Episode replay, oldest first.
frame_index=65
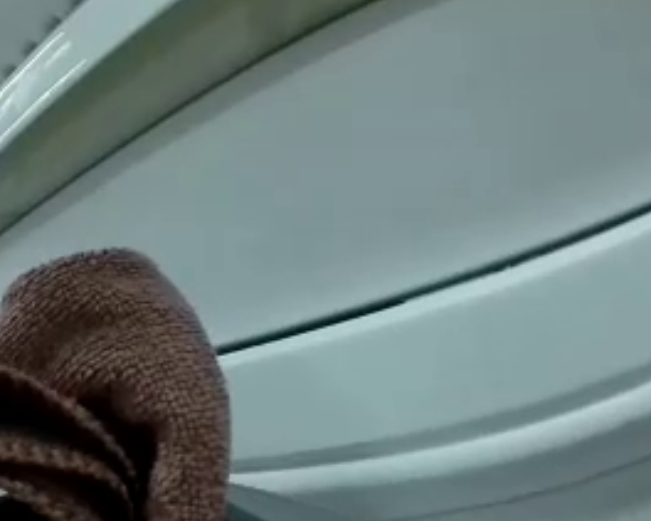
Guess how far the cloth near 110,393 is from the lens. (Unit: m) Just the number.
0.064
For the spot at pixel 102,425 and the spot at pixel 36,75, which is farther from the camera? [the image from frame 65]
spot at pixel 36,75
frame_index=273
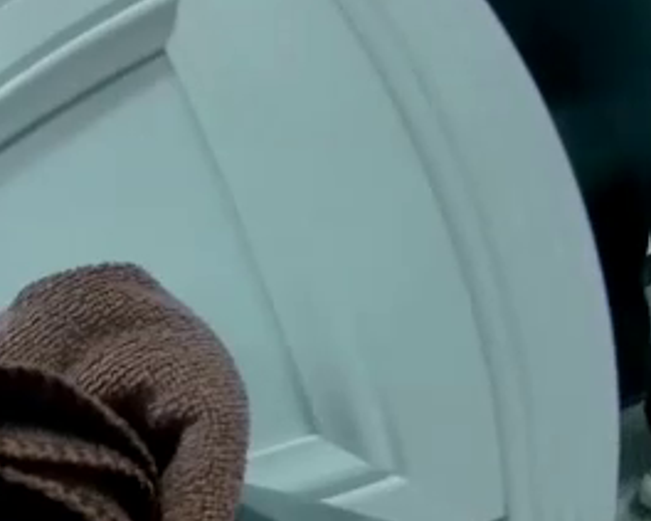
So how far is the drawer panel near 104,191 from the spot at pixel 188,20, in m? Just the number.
0.060
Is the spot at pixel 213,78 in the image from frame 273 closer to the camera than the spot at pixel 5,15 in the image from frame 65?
yes
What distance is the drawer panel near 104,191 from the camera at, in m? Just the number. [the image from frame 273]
0.098
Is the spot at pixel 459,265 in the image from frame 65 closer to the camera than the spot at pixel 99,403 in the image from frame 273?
no
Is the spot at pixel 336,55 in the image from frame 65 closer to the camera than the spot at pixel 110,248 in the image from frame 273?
no
